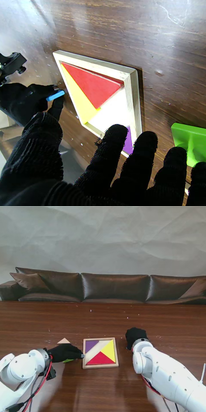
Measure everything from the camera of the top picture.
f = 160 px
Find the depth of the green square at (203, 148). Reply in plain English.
Roughly 13 centimetres.
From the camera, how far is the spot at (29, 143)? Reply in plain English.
7 centimetres from the camera.
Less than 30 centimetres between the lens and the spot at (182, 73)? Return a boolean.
True
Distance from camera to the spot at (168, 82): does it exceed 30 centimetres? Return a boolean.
False
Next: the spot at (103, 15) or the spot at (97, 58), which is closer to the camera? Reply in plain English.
The spot at (103, 15) is nearer the lens.
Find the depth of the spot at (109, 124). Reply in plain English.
It's 26 centimetres away.
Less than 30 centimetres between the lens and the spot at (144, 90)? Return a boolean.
True
